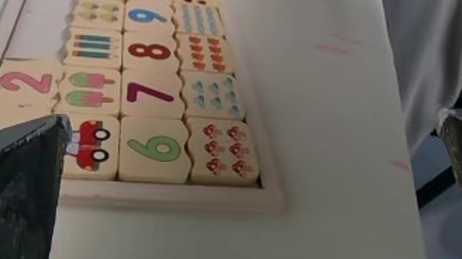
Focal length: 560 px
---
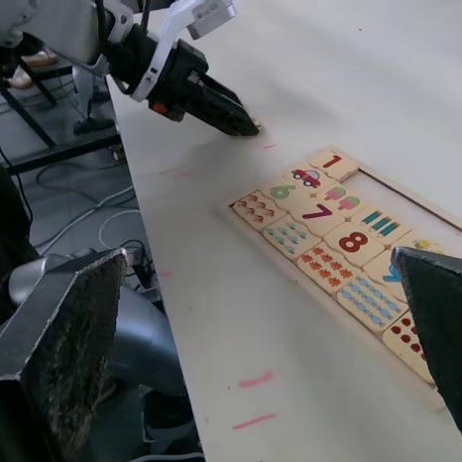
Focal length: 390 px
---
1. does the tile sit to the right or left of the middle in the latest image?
right
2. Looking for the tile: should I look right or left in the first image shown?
left
